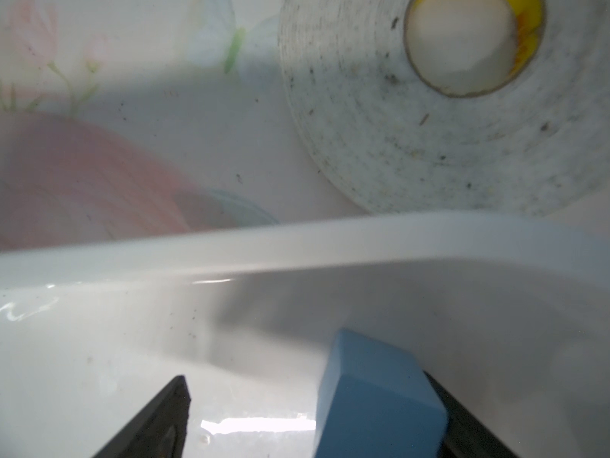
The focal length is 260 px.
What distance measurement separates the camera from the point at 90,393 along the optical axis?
109 millimetres

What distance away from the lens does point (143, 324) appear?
0.105 m

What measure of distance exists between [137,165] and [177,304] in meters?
0.057

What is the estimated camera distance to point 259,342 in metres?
0.101

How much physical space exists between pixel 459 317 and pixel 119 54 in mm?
166

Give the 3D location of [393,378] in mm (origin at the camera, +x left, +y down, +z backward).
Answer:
(-26, 41, -76)

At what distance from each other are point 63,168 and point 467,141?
0.530 feet

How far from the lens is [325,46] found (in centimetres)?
9.6

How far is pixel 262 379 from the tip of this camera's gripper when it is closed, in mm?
17

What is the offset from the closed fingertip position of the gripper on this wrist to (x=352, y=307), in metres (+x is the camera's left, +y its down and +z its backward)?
(-0.021, -0.026, -0.005)

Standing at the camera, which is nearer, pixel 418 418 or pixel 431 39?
pixel 418 418

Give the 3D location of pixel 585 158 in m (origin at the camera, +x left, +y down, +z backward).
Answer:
(-0.089, -0.021, -0.086)

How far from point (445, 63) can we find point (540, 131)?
0.037m

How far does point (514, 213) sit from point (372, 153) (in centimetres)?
5.0

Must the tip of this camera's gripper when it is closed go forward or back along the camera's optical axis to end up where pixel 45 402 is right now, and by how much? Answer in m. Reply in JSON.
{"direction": "forward", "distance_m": 0.017}

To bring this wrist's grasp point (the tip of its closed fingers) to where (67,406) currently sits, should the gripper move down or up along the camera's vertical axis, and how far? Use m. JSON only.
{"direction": "down", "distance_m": 0.022}

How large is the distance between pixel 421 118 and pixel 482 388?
3.70 inches

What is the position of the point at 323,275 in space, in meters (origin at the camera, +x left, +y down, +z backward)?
(-0.007, 0.017, -0.098)

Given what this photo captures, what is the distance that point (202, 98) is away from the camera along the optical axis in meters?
0.103

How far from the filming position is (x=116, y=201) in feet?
0.351

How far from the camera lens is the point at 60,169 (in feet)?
0.359

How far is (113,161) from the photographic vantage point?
0.107m

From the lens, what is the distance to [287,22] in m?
0.097

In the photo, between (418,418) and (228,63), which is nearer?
(418,418)
